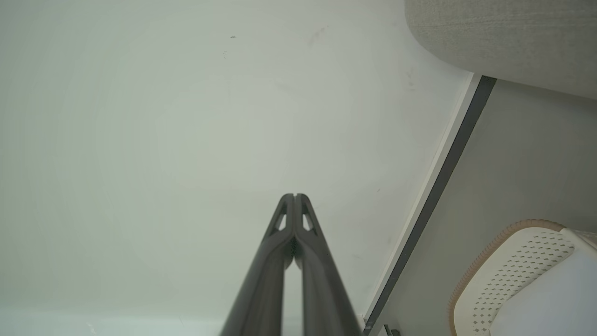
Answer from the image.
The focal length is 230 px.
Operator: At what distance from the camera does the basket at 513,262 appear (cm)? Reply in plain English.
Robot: The z-distance from the camera to the basket at 513,262 is 36.8cm.
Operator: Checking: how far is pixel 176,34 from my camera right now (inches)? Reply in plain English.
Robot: From the viewpoint of this photo, pixel 176,34 is 17.3in away.
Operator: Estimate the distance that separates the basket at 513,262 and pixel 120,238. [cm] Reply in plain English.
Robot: From the basket at 513,262 to pixel 120,238 it is 96.4cm.
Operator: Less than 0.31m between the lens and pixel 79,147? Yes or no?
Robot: no
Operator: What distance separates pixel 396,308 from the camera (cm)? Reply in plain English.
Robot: Along the camera's viewing axis, pixel 396,308 is 88.3cm out.
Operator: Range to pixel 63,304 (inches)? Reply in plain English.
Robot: Pixel 63,304 lies at roughly 32.5in from the camera.
